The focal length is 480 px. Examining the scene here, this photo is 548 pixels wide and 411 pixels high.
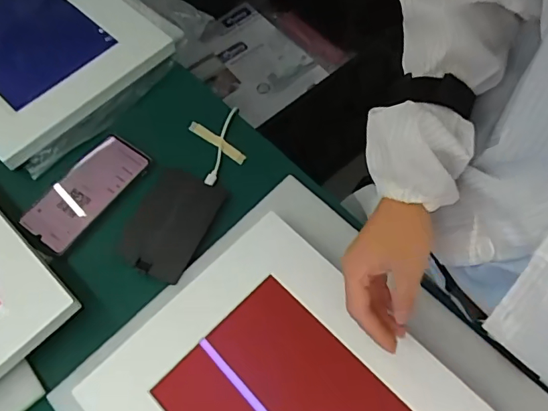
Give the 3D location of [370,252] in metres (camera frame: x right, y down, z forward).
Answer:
(0.079, 0.038, 0.386)

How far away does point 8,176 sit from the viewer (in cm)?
55.6

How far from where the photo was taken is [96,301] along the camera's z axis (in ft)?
1.626

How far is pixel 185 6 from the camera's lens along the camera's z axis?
679 millimetres

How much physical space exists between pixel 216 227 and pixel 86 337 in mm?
167

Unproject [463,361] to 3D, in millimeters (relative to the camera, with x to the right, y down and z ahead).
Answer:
(177, 146, 440)

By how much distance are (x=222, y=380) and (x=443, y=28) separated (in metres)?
0.352

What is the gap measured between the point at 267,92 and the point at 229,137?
0.549 metres

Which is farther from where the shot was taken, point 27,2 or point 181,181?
point 27,2

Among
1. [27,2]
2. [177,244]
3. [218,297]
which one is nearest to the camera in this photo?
[218,297]

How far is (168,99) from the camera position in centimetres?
60.9

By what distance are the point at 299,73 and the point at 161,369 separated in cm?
82.7

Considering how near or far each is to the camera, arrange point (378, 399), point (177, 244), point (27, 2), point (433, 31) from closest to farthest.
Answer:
point (433, 31) → point (378, 399) → point (177, 244) → point (27, 2)

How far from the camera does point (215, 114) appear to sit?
1.998 feet

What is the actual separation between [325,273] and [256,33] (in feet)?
2.868

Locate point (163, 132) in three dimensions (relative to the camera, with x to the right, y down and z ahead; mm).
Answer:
(-135, -90, 591)

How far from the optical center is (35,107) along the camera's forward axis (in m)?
0.581

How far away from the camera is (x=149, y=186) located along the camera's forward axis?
0.551m

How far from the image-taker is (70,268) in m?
0.515

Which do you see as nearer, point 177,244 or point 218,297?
point 218,297

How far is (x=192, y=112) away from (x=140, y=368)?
31.2cm

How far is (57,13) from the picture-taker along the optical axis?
664 mm

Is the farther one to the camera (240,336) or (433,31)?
(240,336)
